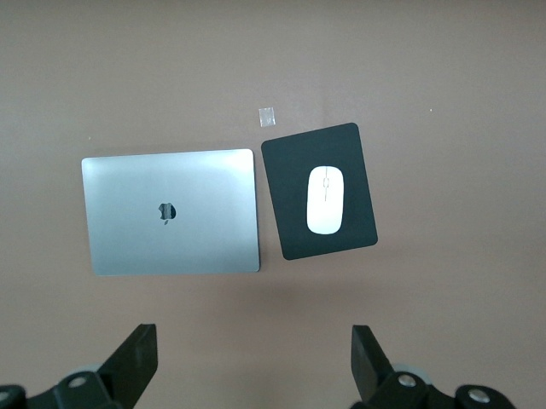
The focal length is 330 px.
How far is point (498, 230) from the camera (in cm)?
54.1
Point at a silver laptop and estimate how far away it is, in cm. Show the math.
Pixel: (169, 213)
Edge pixels: (87, 219), (256, 209)
Apparent span = √((256 − 87)² + (219 − 209)²) = 169 px
Real span ≈ 30.2 cm
Depth = focal length × real span / apparent span = 330 × 30.2 / 169 = 59.0 cm
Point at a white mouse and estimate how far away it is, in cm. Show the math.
Pixel: (325, 189)
Edge pixels: (325, 166), (325, 233)
Apparent span = 233 − 166 = 67 px
Real span ≈ 11.2 cm
Depth = focal length × real span / apparent span = 330 × 11.2 / 67 = 55.2 cm
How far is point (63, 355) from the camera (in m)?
0.629
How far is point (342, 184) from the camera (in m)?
0.549
